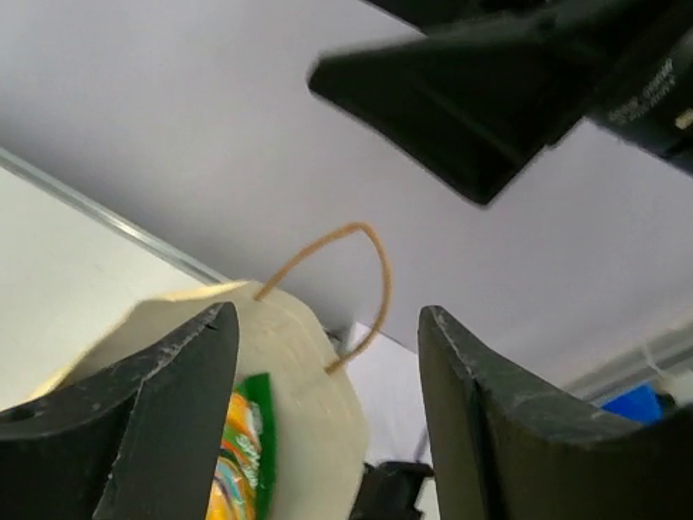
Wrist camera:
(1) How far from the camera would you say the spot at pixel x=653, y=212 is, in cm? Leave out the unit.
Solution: 57.5
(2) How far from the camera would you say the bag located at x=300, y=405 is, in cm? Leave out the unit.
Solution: 38.7
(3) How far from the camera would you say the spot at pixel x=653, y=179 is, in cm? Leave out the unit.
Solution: 55.0
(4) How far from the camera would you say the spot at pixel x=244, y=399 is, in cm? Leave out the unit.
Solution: 40.1
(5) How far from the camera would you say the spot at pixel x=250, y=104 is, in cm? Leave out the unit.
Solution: 56.6
